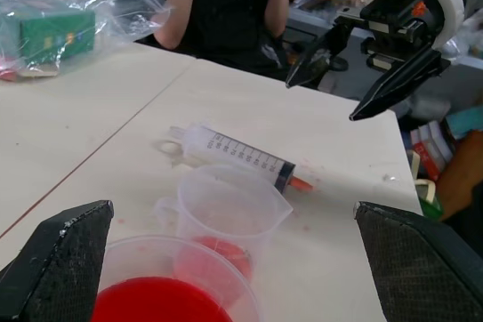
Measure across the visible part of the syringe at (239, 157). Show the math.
Physical size ≈ 17.9 cm
Edges: (170, 132), (309, 184)
Size in the image = √((309 − 170)² + (184 − 132)²) = 148 px
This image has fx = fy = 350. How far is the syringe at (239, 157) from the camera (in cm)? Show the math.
Depth = focal length × physical size / size in the image = 350 × 17.9 / 148 = 42.3 cm
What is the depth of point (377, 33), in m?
0.270
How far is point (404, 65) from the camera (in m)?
0.237
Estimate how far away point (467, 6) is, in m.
0.263
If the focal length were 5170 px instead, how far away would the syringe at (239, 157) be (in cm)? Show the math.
Depth = focal length × physical size / size in the image = 5170 × 17.9 / 148 = 625.3 cm
